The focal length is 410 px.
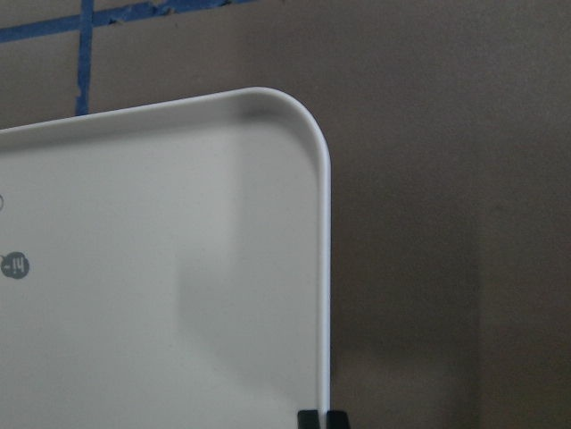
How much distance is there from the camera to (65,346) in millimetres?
220

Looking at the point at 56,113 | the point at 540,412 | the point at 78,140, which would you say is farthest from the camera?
the point at 56,113

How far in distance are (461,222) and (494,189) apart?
0.020m

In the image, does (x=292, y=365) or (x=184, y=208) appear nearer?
(x=292, y=365)

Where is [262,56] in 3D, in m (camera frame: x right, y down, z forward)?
(-0.012, -0.082, 0.216)

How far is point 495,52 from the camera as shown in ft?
0.585

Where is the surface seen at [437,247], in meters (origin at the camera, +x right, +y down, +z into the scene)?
(0.067, 0.015, 0.182)

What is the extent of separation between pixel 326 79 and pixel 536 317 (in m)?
0.141

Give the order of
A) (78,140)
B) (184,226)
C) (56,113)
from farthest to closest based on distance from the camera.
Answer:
1. (56,113)
2. (78,140)
3. (184,226)

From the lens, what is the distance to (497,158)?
0.578 ft

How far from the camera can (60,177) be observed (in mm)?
232

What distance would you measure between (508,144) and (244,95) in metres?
0.120

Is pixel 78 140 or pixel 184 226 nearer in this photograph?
pixel 184 226

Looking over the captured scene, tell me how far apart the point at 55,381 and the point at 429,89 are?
0.788ft

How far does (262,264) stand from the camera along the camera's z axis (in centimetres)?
19.3

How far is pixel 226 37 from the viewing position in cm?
22.4

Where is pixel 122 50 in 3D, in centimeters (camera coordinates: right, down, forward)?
(-9.9, -9.8, 24.9)

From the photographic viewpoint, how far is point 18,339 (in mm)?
229

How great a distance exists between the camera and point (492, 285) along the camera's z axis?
17.4 cm

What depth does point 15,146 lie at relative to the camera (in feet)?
0.799

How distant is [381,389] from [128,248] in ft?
0.467

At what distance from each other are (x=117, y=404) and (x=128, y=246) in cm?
8.0

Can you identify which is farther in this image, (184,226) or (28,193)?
(28,193)
